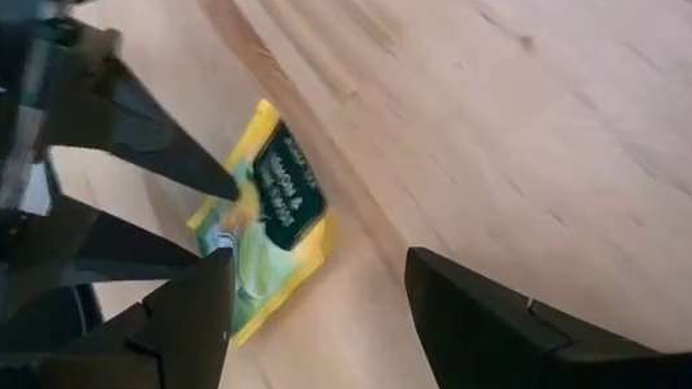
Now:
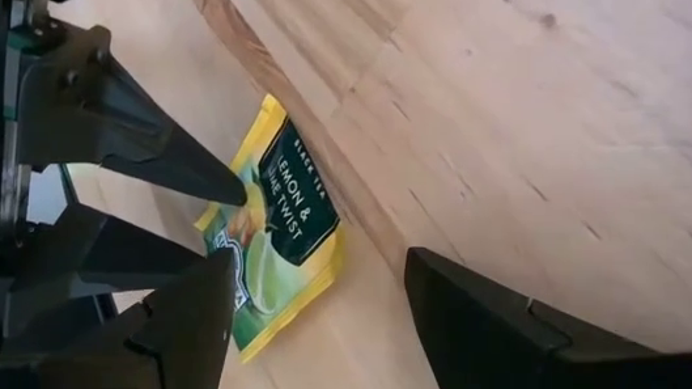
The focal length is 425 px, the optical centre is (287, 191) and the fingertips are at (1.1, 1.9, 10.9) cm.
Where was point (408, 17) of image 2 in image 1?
[407, 32]
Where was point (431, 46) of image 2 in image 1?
[426, 59]
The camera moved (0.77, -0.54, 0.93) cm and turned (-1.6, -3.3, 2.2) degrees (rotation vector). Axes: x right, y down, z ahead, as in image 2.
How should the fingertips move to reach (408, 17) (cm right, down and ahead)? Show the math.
Match in image 1: (407, 32)
Lens distortion: small
Corrected for the turn = (407, 32) rotated by (1.6, 3.3, -2.2) degrees = (429, 10)
Shift in x = 429 - 408 = 21 px
Pixels from centre = 429 - 287 = 142 px
Depth = (focal length * move right - pixels from centre * move ahead) / shift = (425 * 0.77 - 142 * 0.93) / 21 = (327.25 - 132.06) / 21 = 195.19 / 21 = 9.3 cm
Right of the camera = (x - centre x) * depth / focal length = (408 - 287) * 9.3 / 425 = 2.6 cm
Down from the camera = (y - centre y) * depth / focal length = (17 - 191) * 9.3 / 425 = -3.8 cm
Offset = (right, down, depth) - fingertips = (2.6, -3.8, 9.3) - (1.1, 1.9, 10.9) = (1.5, -5.7, -1.6) cm
Between the fingers? no
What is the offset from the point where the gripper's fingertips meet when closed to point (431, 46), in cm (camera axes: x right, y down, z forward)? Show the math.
Match in image 1: (426, 59)
Lens distortion: small
Corrected for the turn = (426, 59) rotated by (1.6, 3.3, -2.2) degrees = (449, 37)
Shift in x = 449 - 431 = 18 px
Pixels from centre = 449 - 287 = 162 px
Depth = (focal length * move right - pixels from centre * move ahead) / shift = (425 * 0.77 - 162 * 0.93) / 18 = (327.25 - 150.66) / 18 = 176.59 / 18 = 9.8 cm
Right of the camera = (x - centre x) * depth / focal length = (431 - 287) * 9.8 / 425 = 3.3 cm
Down from the camera = (y - centre y) * depth / focal length = (46 - 191) * 9.8 / 425 = -3.3 cm
Offset = (right, down, depth) - fingertips = (3.3, -3.3, 9.8) - (1.1, 1.9, 10.9) = (2.2, -5.2, -1.1) cm
Between the fingers? no
